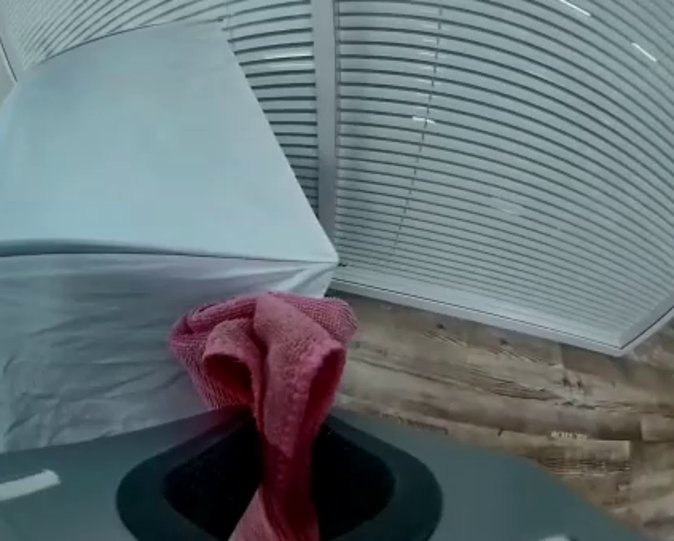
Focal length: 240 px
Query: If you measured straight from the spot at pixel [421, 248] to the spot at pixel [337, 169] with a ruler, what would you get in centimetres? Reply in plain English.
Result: Around 28.4 cm, point to point.
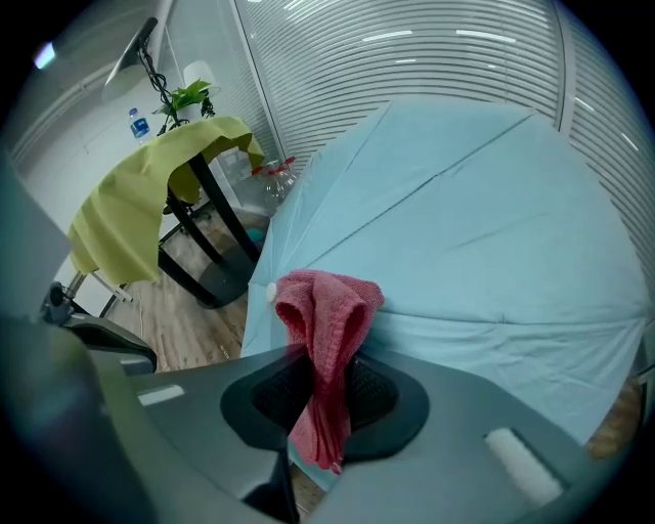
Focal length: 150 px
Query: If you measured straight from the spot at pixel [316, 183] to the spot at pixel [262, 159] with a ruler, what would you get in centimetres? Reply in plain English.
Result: Around 62.7 cm, point to point.
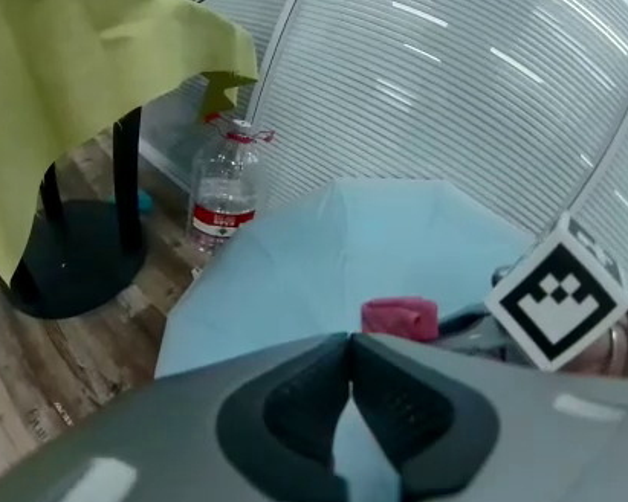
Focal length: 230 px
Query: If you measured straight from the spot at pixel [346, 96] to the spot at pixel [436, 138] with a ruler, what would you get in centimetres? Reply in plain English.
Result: Around 30.8 cm, point to point.
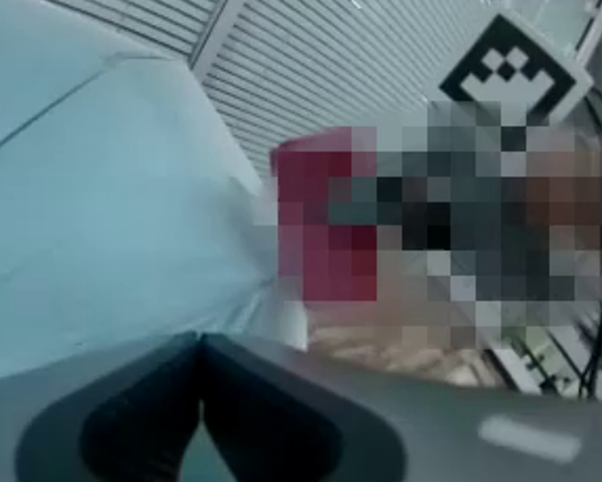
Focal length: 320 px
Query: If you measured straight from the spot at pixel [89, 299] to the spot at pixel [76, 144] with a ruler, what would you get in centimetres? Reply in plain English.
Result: Around 11.1 cm, point to point.
